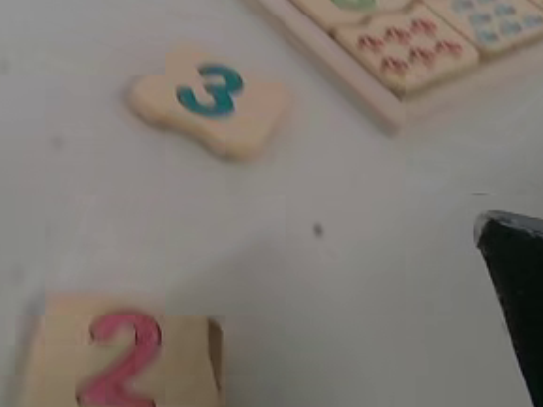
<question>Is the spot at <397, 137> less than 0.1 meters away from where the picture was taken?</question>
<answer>no</answer>
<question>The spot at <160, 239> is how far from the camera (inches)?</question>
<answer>6.2 inches</answer>
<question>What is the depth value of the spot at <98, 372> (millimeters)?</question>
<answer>135 millimeters</answer>
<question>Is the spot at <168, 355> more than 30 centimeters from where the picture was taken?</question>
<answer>no</answer>
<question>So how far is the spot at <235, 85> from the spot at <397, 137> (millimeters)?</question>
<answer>44 millimeters</answer>
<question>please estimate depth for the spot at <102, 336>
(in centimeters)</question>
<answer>13.9 centimeters</answer>
